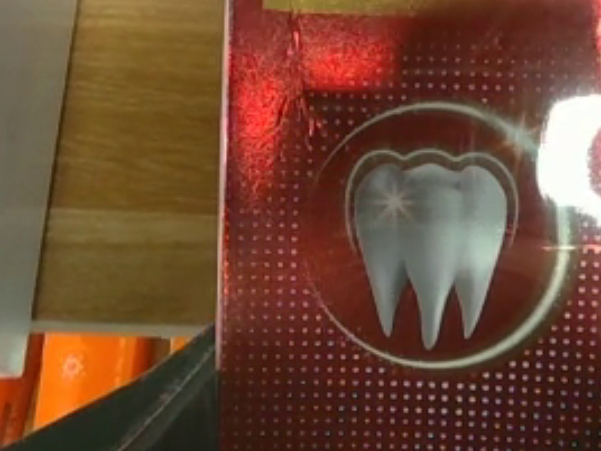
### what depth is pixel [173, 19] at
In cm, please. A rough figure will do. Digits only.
19

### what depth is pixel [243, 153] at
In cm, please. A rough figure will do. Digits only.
11

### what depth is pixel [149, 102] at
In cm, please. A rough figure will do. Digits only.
18

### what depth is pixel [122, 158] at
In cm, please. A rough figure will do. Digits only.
18

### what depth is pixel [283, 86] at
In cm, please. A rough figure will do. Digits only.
11

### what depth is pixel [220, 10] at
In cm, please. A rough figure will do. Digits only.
19

